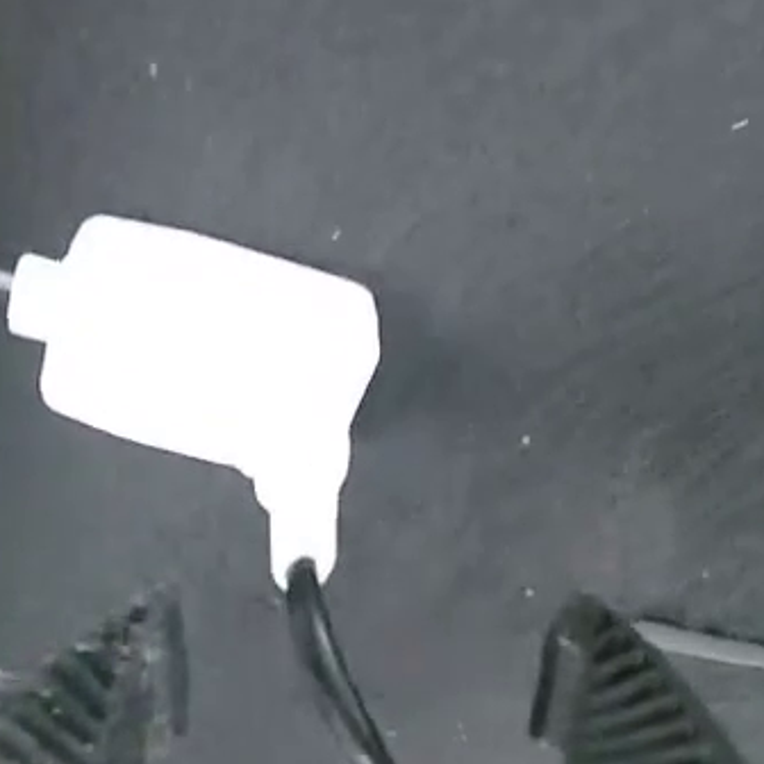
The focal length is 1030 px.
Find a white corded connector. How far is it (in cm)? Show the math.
Location: (196, 364)
Edges: (44, 350), (350, 444)
Span in the image = √((350 − 44)² + (444 − 350)²) = 320 px
Actual span ≈ 5.0 cm
Distance from the camera = focal length × actual span ÷ span in the image = 1030 × 5.0 ÷ 320 = 16.1 cm
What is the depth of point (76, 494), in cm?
19.6
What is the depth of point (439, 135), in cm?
15.3
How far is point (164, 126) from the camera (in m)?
0.15
